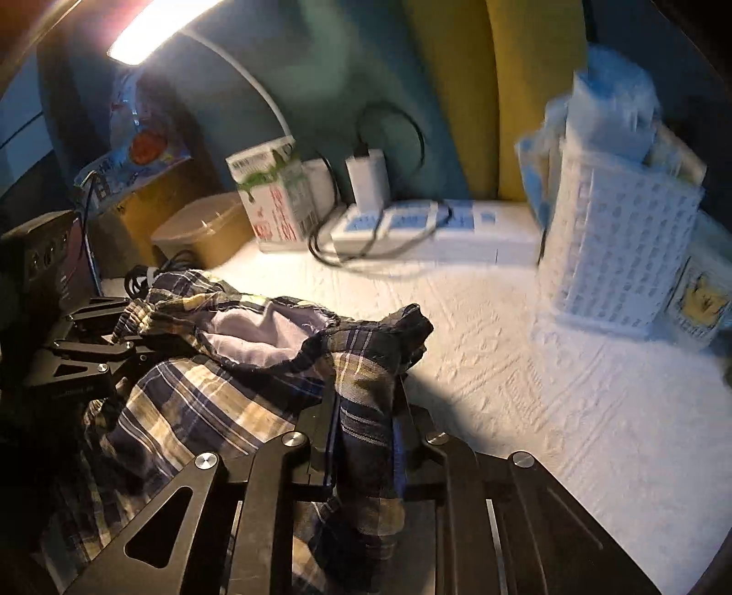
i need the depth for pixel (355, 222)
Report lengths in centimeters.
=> About 26.0 centimeters from the camera.
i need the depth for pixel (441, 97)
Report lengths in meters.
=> Pixel (441, 97) sits about 0.171 meters away.
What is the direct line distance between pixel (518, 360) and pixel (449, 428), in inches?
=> It's about 2.4 inches.
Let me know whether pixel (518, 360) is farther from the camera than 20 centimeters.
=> no
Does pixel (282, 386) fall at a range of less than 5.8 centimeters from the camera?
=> no
